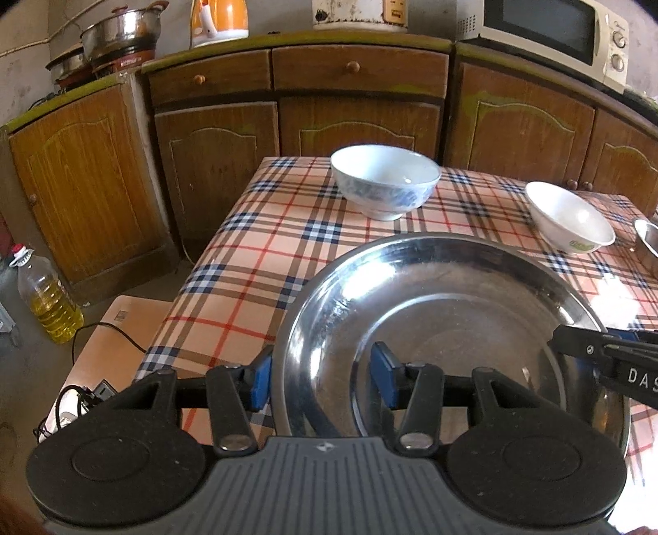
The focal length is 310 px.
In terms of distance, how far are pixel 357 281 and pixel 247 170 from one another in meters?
0.653

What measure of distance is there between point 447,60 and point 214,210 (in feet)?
2.360

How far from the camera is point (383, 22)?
1.824ft

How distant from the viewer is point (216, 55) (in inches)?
21.26

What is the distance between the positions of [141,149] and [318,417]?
881 mm

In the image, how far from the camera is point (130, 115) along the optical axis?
2.024 feet

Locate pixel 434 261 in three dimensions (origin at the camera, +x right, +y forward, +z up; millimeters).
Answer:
(75, 205, 14)

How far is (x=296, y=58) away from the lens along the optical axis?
52.0 cm

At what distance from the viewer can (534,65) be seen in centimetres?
42.4

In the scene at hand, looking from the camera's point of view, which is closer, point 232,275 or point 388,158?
point 232,275

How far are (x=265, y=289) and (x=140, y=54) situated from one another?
0.969m

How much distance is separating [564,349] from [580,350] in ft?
0.052

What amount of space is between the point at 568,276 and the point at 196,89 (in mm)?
833

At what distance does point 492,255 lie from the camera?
7.65 inches

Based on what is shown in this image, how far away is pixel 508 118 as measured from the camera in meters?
0.527

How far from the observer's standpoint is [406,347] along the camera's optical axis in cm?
17.6

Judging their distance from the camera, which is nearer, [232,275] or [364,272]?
[364,272]

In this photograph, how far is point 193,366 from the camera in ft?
0.660

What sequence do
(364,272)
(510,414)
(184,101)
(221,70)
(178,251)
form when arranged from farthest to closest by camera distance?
(178,251)
(184,101)
(221,70)
(364,272)
(510,414)

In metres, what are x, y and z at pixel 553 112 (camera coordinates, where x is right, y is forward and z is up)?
(0.519, 0.478, 0.385)

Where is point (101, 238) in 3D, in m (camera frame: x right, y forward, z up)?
(-0.698, 0.753, 0.131)

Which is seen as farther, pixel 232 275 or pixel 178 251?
pixel 178 251

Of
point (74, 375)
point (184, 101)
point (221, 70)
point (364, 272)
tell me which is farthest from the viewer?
point (184, 101)
